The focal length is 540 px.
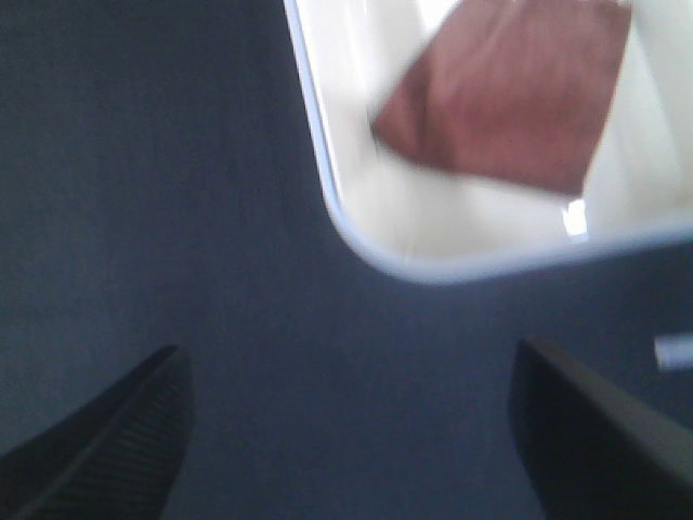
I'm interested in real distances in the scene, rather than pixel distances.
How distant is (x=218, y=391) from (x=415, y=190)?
0.749ft

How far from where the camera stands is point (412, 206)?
0.430 metres

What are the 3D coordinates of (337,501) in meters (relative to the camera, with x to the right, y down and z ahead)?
(-0.007, 0.198, 0.416)

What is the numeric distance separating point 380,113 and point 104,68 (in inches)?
10.38

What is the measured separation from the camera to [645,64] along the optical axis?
1.347 ft

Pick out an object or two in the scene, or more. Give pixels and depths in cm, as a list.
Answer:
- folded towel (509, 92): 40.0 cm

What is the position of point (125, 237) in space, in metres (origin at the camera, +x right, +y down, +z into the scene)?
(-0.193, -0.003, 0.475)

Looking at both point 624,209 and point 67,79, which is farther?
point 67,79

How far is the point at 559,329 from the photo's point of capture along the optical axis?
40.5 cm

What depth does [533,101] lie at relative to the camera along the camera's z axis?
1.311 ft

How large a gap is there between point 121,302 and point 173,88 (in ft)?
0.636

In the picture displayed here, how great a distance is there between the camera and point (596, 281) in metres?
0.405

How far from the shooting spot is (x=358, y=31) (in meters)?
0.456

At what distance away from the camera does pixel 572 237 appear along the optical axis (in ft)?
1.342

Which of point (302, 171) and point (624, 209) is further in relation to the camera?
point (302, 171)

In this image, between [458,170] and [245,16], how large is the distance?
0.237 meters

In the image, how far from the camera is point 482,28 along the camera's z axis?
41.3 centimetres
